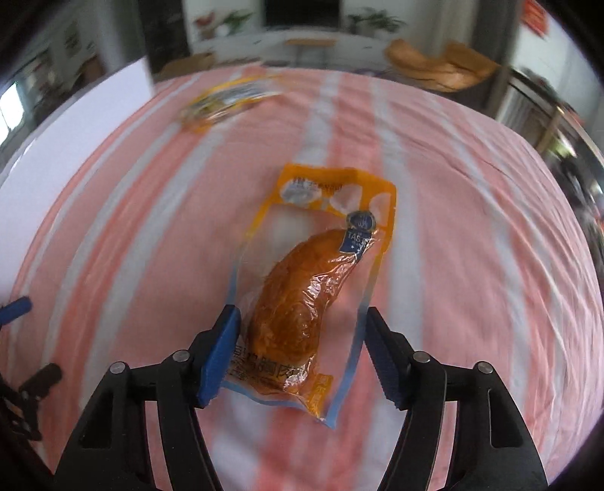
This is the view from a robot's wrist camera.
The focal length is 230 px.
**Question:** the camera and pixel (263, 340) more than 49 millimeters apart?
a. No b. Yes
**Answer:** b.

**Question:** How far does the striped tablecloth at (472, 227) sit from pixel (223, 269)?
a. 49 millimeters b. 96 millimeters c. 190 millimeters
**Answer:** c.

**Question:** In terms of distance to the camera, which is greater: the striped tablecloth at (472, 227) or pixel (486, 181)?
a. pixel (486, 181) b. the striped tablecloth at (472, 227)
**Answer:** a.

